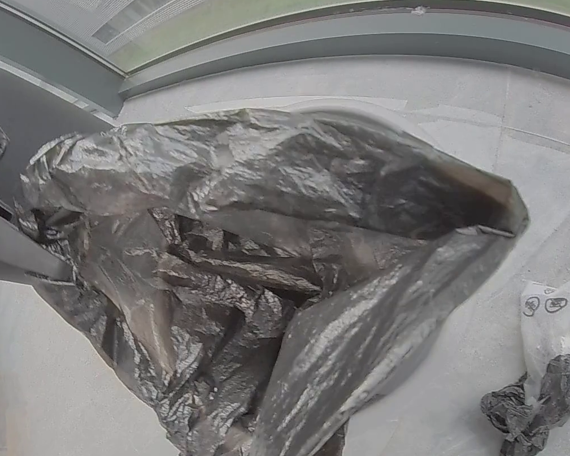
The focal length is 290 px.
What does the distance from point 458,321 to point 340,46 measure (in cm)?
50.0

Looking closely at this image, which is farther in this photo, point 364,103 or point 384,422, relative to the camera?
point 364,103

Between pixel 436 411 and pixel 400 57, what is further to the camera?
pixel 400 57

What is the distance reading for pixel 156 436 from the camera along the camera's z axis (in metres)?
0.466

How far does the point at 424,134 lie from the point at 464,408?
1.207 feet

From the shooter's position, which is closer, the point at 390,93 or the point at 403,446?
the point at 403,446

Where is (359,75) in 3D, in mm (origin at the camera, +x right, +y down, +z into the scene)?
(135, -275, 519)

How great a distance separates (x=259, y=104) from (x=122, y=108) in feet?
2.354

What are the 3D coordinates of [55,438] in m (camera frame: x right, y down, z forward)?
(-0.848, 0.742, 0.691)

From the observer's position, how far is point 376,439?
30.7 cm

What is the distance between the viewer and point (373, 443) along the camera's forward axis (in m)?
0.306

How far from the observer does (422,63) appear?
46.4 centimetres

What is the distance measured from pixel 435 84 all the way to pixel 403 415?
1.576 feet

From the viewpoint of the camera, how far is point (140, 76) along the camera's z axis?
0.927m

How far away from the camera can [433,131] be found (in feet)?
1.374

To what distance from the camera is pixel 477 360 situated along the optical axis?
29.4 cm

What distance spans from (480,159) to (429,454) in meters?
0.382

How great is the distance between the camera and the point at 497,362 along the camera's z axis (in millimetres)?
282

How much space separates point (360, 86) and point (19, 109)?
0.528 m

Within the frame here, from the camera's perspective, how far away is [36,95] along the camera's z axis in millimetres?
346

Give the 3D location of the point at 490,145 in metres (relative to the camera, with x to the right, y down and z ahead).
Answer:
(0.281, -0.124, 0.372)
